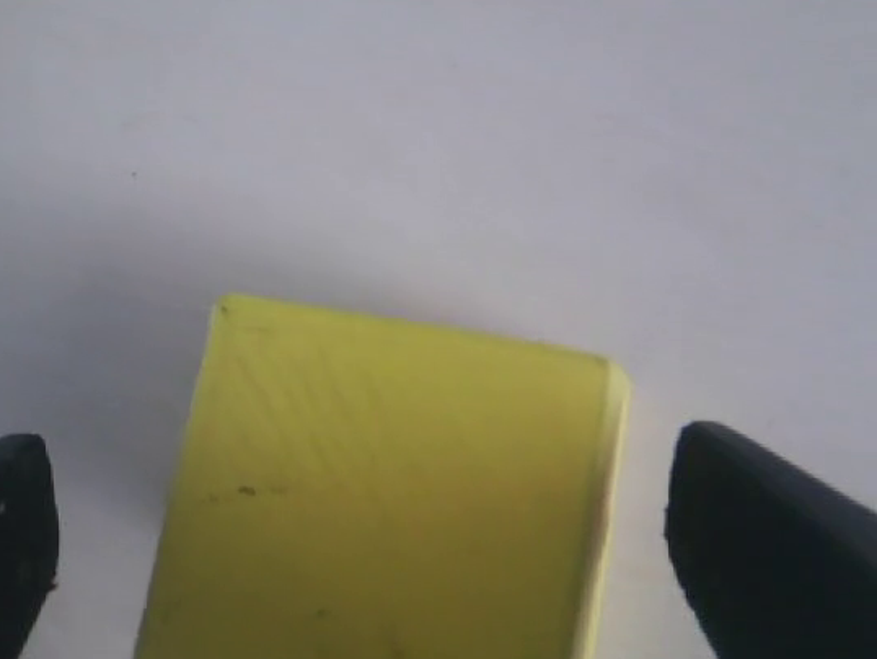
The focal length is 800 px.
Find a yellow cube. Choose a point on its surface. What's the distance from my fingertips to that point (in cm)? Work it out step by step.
Where the fingertips would meet: at (363, 488), depth ~ 12.0 cm
Yellow cube: at (390, 511), depth ~ 10.7 cm
Ahead = object depth - fingertip depth = 10.7 - 12.0 = -1.3 cm
Right of the fingertips ~ 0.3 cm
Down from the fingertips ~ -0.1 cm
Straight-line distance = sqrt(ahead**2 + right**2 + down**2) = sqrt((-1.3)**2 + 0.3**2 + (-0.1)**2) = 1.3 cm
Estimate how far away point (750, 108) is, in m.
0.16
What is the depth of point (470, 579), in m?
0.10
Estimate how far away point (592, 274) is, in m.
0.17
